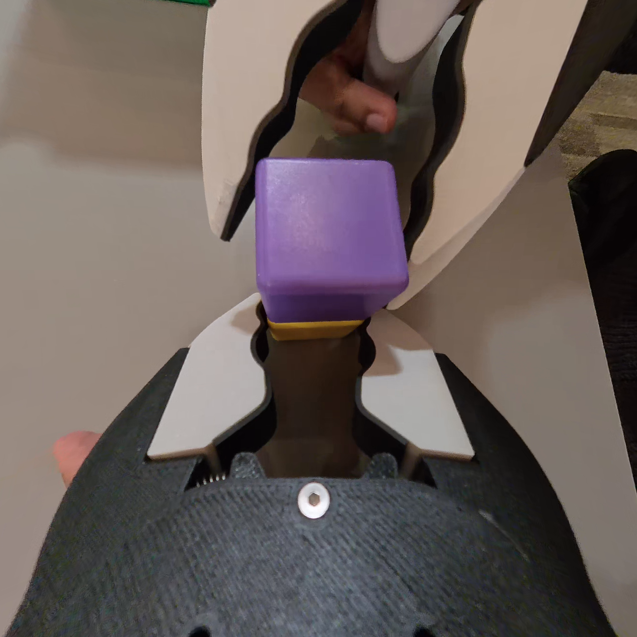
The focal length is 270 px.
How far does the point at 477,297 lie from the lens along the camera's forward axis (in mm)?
168

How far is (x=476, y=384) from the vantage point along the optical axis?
0.154 meters

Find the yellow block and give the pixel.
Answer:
[315, 330]

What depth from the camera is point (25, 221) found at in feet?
0.483

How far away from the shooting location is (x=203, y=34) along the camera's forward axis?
0.191 meters

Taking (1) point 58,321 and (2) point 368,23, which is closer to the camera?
(2) point 368,23

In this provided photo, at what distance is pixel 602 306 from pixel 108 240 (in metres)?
0.342

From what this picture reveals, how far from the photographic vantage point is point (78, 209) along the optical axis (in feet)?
0.499

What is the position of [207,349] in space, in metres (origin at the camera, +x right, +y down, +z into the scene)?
(-0.038, 0.011, 0.092)

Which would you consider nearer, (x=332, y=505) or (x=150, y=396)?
(x=332, y=505)

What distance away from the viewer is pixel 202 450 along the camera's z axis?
62 mm

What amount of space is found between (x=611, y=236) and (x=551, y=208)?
9.5 centimetres

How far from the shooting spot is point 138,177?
0.527 feet

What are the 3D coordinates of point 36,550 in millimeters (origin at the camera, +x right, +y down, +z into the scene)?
(-122, 100, 116)

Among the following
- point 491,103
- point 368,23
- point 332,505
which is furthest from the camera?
point 368,23

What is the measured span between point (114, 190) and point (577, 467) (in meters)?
0.308

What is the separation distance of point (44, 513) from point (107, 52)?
272mm

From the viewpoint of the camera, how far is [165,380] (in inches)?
3.14
